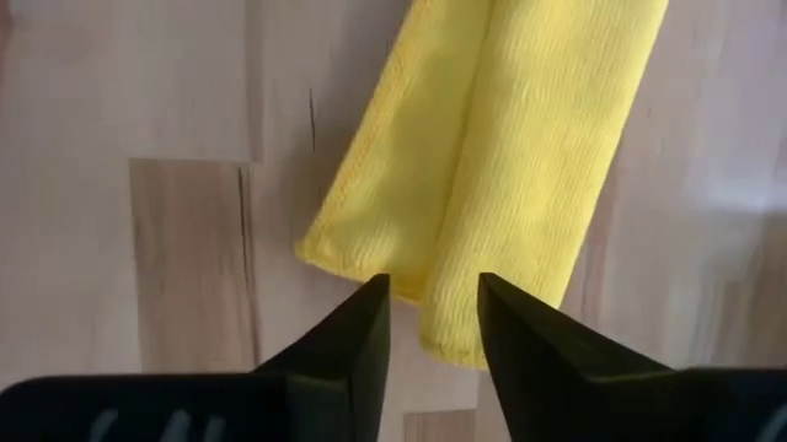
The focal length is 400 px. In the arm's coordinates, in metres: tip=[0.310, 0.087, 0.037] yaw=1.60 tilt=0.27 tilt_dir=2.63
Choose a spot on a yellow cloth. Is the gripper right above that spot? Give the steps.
Yellow cloth: pixel (462, 195)
Going straight down, the gripper lands at: (421, 271)
Gap right in the picture ≈ 0.013 m
Gap up in the picture ≈ 0.025 m
Picture right, in the arm's axes = (cos(yaw), sin(yaw)) = (cos(1.60), sin(1.60)) = (-0.029, 1.000)
Picture up, in the arm's axes = (-sin(yaw), cos(yaw)) = (-1.000, -0.029)
Move = gap right · picture right + gap up · picture up = 0.013 · (-0.029, 1.000) + 0.025 · (-1.000, -0.029) = (-0.025, 0.012) m
Target = tip + move = (0.310, 0.087) + (-0.025, 0.012) = (0.285, 0.099) m
Distance to move = √((-0.025)² + 0.012²) = 0.028 m
Lined up (within 0.02 m)? 0.028 ≥ 0.02, so no
